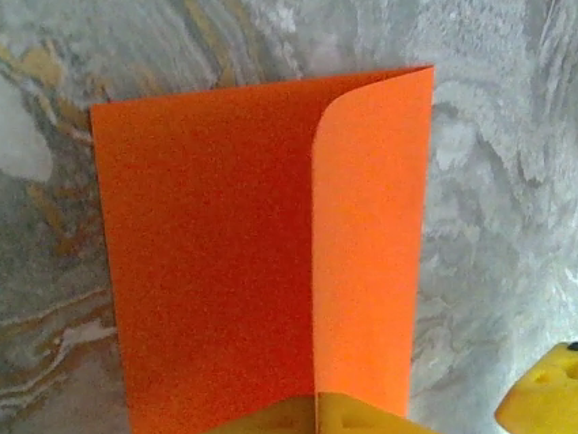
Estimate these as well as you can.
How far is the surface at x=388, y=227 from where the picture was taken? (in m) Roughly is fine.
0.14 meters
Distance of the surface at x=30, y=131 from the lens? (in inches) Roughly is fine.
3 inches
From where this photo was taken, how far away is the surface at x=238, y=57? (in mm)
93 millimeters
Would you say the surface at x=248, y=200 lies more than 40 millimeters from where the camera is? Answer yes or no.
yes
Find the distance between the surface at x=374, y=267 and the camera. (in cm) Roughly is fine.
14 centimeters
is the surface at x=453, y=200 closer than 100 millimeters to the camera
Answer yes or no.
no
